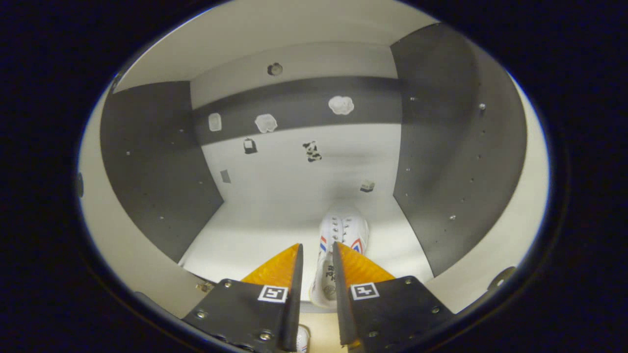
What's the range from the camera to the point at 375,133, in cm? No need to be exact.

33 centimeters

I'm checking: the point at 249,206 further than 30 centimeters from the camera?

yes

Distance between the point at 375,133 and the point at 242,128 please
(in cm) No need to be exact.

31 centimeters

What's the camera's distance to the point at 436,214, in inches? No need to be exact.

8 inches

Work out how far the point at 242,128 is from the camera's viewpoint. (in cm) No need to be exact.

33 centimeters

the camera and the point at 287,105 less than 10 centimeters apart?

no

